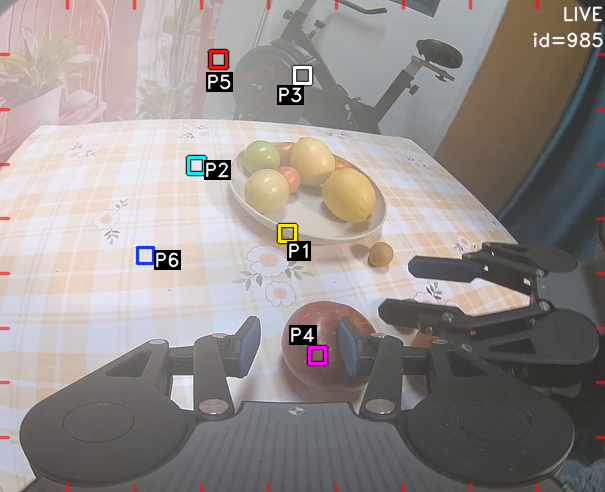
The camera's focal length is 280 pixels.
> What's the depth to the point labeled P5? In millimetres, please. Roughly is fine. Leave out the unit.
1204
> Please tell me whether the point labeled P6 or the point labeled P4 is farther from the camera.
point labeled P6
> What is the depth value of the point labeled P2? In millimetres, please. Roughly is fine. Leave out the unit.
338
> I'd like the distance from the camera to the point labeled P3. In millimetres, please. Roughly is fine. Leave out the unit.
1119
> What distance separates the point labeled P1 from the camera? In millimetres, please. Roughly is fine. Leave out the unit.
266
